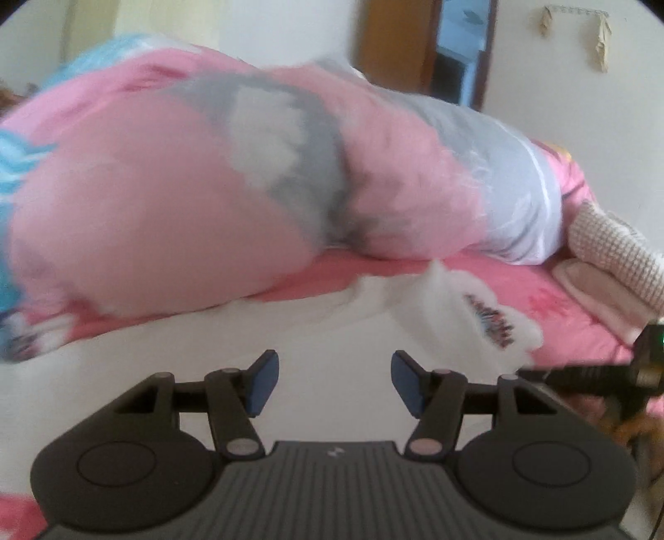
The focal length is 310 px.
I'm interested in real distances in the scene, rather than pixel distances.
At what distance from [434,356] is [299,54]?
7.444 feet

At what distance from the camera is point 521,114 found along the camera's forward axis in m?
1.331

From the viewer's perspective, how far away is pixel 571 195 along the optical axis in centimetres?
48.9

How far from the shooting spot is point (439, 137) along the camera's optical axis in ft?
1.224

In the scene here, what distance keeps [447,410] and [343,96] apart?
1.191 feet

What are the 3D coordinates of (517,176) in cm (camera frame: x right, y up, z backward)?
(28.6, 16.8, -39.9)

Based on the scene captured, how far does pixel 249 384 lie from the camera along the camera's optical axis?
0.313 ft

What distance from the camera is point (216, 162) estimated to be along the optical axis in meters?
0.282

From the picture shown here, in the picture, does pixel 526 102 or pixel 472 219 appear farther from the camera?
pixel 526 102

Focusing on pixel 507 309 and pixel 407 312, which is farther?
pixel 507 309

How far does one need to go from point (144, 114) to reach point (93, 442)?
1.086 ft

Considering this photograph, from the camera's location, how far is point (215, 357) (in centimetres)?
27.5

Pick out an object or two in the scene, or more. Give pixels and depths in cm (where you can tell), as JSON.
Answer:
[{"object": "checked cloth", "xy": [614, 245]}, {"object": "doorway", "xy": [461, 54], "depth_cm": 179.9}]

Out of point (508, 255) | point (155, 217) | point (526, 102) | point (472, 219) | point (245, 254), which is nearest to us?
point (155, 217)

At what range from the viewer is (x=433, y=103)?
414mm

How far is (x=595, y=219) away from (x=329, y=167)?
0.514 meters

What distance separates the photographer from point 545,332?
1.245 feet

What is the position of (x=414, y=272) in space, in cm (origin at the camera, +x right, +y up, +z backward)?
(12.2, 1.8, -45.8)
